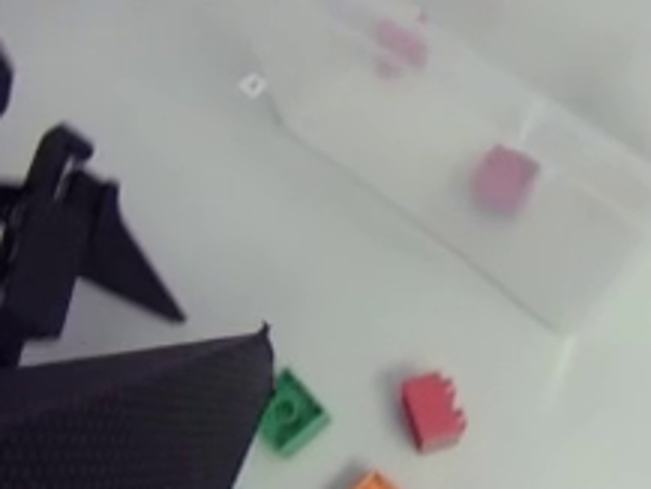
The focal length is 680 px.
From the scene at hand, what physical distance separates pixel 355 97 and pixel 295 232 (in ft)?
0.349

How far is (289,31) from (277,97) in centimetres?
8.8

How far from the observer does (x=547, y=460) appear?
0.318 m

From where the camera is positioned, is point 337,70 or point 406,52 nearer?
point 406,52

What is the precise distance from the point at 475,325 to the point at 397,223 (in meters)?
0.077

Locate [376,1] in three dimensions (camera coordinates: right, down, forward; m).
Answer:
(0.016, -0.088, 0.237)

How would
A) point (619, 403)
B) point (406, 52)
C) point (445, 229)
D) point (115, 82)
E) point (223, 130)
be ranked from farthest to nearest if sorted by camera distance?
point (115, 82) > point (223, 130) > point (445, 229) > point (619, 403) > point (406, 52)

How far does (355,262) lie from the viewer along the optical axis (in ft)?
1.267

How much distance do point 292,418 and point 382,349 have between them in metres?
0.065

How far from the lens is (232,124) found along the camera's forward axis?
446mm

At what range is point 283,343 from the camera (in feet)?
1.205

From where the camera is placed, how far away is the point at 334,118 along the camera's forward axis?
364 mm

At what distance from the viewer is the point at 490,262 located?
35.2 centimetres

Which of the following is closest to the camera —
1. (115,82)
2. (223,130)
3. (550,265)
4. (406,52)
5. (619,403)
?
(406,52)

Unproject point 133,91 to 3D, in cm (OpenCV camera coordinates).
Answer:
(-14.2, -10.5, 47.1)

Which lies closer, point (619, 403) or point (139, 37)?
point (619, 403)

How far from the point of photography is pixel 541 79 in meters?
0.418

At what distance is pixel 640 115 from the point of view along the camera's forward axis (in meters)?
0.377

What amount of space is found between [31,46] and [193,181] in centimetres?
21.8

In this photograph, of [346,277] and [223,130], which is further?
[223,130]

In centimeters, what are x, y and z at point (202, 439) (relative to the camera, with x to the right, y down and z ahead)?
(-1.7, 2.6, 8.8)

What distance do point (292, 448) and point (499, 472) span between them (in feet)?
0.333

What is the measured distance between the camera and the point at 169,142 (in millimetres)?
444
